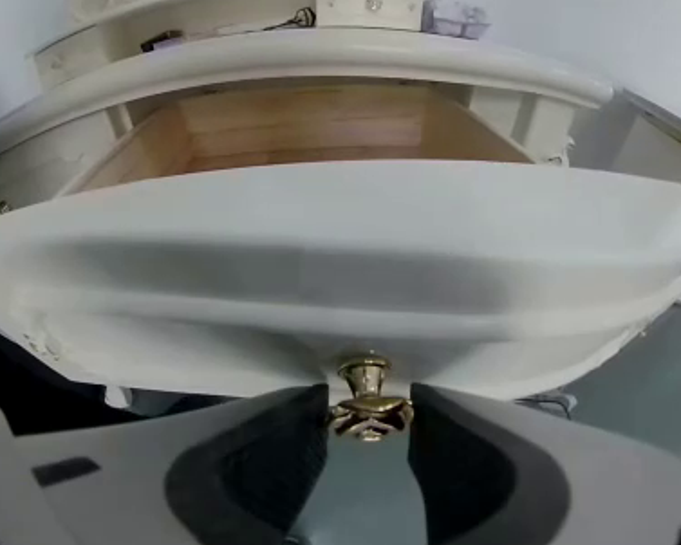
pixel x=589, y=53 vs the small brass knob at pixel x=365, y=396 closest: small brass knob at pixel x=365, y=396
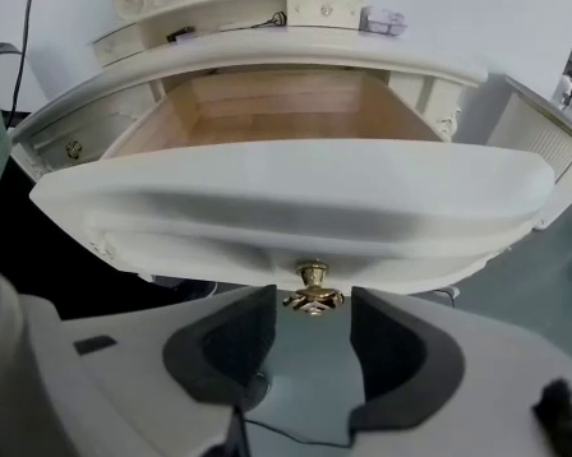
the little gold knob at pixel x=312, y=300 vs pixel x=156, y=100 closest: little gold knob at pixel x=312, y=300
